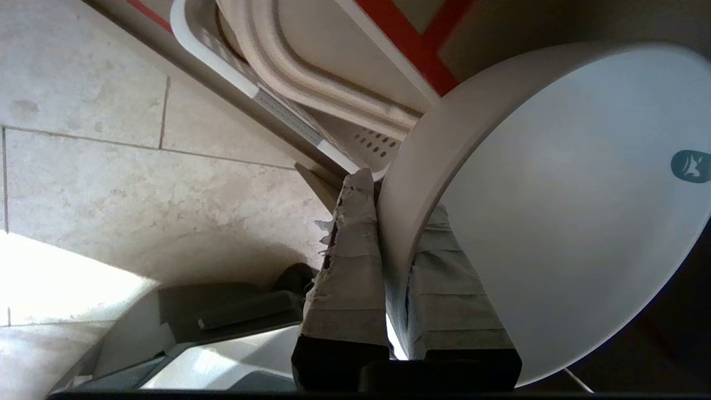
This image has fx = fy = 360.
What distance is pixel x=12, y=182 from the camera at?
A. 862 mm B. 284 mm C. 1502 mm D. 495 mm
D.
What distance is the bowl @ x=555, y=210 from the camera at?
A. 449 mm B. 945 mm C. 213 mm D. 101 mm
C.
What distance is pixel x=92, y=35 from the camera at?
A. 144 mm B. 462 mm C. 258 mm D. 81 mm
B.
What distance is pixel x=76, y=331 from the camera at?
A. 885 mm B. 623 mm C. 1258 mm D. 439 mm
B.
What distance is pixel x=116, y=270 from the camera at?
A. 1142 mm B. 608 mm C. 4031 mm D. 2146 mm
B.
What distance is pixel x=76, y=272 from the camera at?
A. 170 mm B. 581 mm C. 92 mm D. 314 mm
B.
